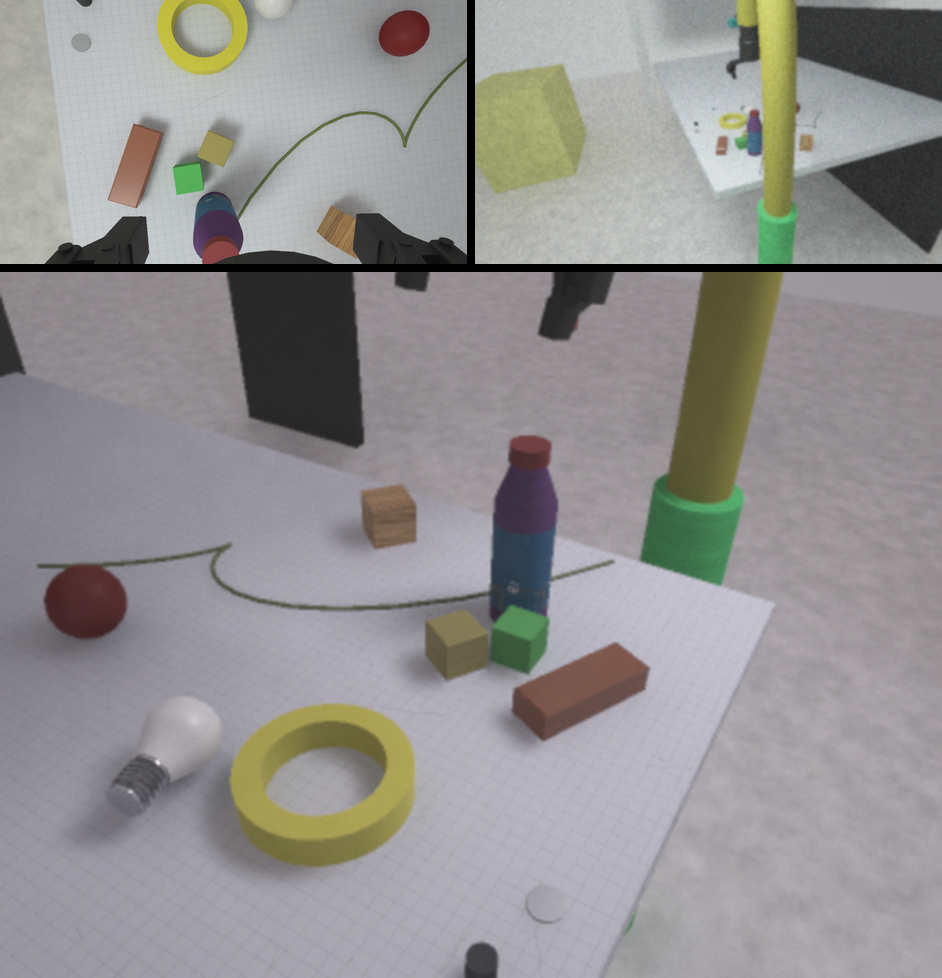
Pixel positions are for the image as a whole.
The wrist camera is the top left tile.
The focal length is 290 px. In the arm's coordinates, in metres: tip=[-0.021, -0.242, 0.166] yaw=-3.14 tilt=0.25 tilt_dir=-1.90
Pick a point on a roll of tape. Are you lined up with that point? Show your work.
Roll of tape: pixel (194, 62)
Spot straight below the gripper: (220, 167)
Offset right in the image ≈ -0.032 m
Offset up in the image ≈ 0.130 m
Image right, in the arm's axes = (cos(yaw), sin(yaw)) = (cos(-3.14), sin(-3.14)) = (-1.000, -0.002)
Image up, in the arm's axes = (-sin(yaw), cos(yaw)) = (0.002, -1.000)
Move = offset right × image right + offset up × image up = -0.032 × (-1.000, -0.002) + 0.130 × (0.002, -1.000) = (0.032, -0.130) m
Target = tip + move = (-0.021, -0.242) + (0.032, -0.130) = (0.011, -0.372) m
Length of the move = √(0.032² + (-0.130)²) = 0.134 m
Lined up (within 0.02 m)? 0.134 ≥ 0.02, so no
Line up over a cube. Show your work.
Cube: pixel (215, 148)
Spot straight below the gripper: (220, 167)
Offset right in the image ≈ -0.008 m
Offset up in the image ≈ 0.026 m
Image right, in the arm's axes = (cos(yaw), sin(yaw)) = (cos(-3.14), sin(-3.14)) = (-1.000, -0.002)
Image up, in the arm's axes = (-sin(yaw), cos(yaw)) = (0.002, -1.000)
Move = offset right × image right + offset up × image up = -0.008 × (-1.000, -0.002) + 0.026 × (0.002, -1.000) = (0.008, -0.026) m
Target = tip + move = (-0.021, -0.242) + (0.008, -0.026) = (-0.013, -0.268) m
Length of the move = √(0.008² + (-0.026)²) = 0.027 m
Lined up before moving (within 0.02 m)? 0.027 ≥ 0.02, so no
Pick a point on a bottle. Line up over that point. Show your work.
Bottle: pixel (216, 228)
Spot straight below the gripper: (220, 167)
Offset right in the image ≈ -0.011 m
Offset up in the image ≈ -0.039 m
Image right, in the arm's axes = (cos(yaw), sin(yaw)) = (cos(-3.14), sin(-3.14)) = (-1.000, -0.002)
Image up, in the arm's axes = (-sin(yaw), cos(yaw)) = (0.002, -1.000)
Move = offset right × image right + offset up × image up = -0.011 × (-1.000, -0.002) + (-0.039) × (0.002, -1.000) = (0.011, 0.039) m
Target = tip + move = (-0.021, -0.242) + (0.011, 0.039) = (-0.010, -0.203) m
Length of the move = √(0.011² + 0.039²) = 0.041 m
Lined up before moving (within 0.02 m)? 0.041 ≥ 0.02, so no
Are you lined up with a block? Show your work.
Block: pixel (188, 178)
Spot straight below the gripper: (220, 167)
Offset right in the image ≈ -0.040 m
Offset up in the image ≈ -0.008 m
Image right, in the arm's axes = (cos(yaw), sin(yaw)) = (cos(-3.14), sin(-3.14)) = (-1.000, -0.002)
Image up, in the arm's axes = (-sin(yaw), cos(yaw)) = (0.002, -1.000)
Move = offset right × image right + offset up × image up = -0.040 × (-1.000, -0.002) + (-0.008) × (0.002, -1.000) = (0.040, 0.008) m
Target = tip + move = (-0.021, -0.242) + (0.040, 0.008) = (0.019, -0.234) m
Length of the move = √(0.040² + 0.008²) = 0.041 m
Lined up (within 0.02 m)? 0.041 ≥ 0.02, so no
